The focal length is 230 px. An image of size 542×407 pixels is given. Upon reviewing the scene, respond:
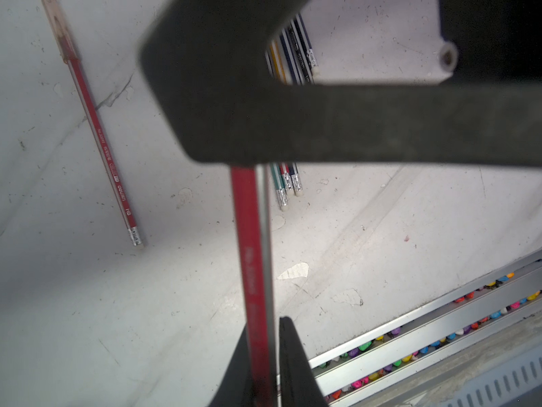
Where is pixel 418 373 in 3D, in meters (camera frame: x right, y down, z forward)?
(0.151, 0.162, 0.233)

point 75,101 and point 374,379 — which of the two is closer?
point 75,101

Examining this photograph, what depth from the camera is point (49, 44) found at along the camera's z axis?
0.615ft

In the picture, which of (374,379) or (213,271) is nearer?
(213,271)

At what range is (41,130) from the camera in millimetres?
191

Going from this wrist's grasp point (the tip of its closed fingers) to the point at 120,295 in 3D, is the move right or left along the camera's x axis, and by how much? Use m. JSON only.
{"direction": "left", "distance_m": 0.133}

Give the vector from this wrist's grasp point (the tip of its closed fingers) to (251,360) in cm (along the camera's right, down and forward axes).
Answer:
(-0.6, -1.0, -3.5)

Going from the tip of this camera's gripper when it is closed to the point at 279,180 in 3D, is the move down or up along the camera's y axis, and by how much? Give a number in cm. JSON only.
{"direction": "up", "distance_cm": 6.9}

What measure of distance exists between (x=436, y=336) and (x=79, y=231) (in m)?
0.352

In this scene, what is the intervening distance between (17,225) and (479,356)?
449 mm

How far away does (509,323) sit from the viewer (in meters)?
0.241

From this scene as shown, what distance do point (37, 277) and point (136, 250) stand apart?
0.274ft

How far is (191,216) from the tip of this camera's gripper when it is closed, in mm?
135

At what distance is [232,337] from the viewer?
21.3cm

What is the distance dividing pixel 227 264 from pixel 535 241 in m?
0.316

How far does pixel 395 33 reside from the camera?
8.34 inches

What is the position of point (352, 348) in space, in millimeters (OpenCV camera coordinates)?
(80, 133, 226)

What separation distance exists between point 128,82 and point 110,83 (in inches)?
0.57

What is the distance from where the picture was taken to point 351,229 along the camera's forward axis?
0.713ft

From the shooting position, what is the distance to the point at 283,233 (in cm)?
21.2

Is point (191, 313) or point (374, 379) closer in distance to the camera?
point (191, 313)

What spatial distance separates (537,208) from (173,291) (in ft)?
1.221

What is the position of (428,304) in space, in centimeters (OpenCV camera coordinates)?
(16.1, 9.6, 23.2)

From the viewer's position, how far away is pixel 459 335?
0.793 feet

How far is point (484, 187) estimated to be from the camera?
0.228m
